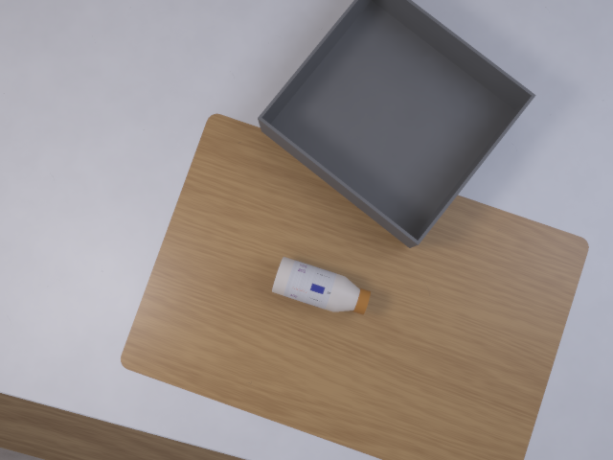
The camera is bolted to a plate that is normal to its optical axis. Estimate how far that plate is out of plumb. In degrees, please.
85
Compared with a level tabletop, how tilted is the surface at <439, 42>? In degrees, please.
90
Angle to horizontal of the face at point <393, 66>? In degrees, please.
0
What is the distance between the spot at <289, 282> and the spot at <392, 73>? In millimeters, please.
301
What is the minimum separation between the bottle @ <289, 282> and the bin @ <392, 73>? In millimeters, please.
74
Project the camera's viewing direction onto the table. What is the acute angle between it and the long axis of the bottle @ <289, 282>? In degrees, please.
70
